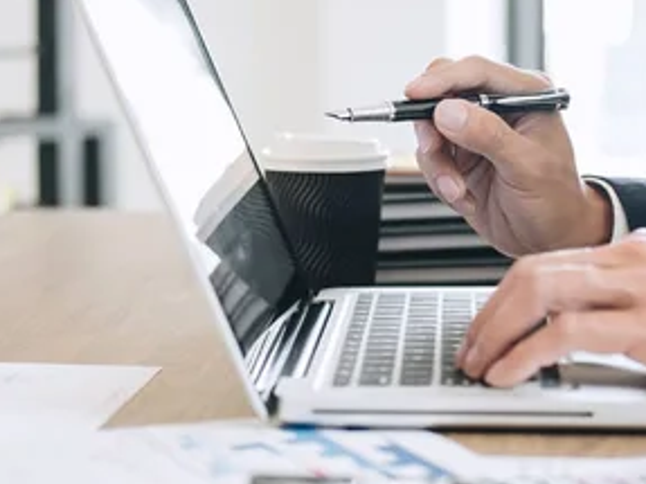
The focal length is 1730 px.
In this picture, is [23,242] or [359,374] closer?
[359,374]

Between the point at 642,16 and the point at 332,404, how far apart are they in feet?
7.80

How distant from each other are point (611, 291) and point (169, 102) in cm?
27

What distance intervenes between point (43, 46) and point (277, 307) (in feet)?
5.66

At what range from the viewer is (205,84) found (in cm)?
109

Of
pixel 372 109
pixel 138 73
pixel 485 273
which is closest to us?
pixel 138 73

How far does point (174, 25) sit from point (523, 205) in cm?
28

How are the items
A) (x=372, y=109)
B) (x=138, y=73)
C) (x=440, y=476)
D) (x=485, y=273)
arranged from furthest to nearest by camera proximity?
(x=485, y=273), (x=372, y=109), (x=138, y=73), (x=440, y=476)

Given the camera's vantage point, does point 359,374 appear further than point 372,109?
No

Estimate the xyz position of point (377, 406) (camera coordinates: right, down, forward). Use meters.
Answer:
(0.03, 0.08, 0.83)

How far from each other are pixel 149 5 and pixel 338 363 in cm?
26

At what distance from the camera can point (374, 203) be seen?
1185mm

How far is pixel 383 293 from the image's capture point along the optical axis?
114 centimetres

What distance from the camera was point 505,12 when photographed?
10.5ft

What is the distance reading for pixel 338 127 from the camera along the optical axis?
3.03 metres

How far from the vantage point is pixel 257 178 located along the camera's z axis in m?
1.13

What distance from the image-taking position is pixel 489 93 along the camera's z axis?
3.79 ft

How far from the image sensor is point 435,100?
1123 mm

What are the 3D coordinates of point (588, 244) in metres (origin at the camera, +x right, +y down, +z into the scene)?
(0.19, 0.00, 1.20)

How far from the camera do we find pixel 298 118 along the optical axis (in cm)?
315

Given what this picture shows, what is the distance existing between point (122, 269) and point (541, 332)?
1.98 feet

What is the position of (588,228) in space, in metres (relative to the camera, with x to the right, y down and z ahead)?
(0.18, -0.01, 1.20)

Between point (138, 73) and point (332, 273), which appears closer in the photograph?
point (138, 73)
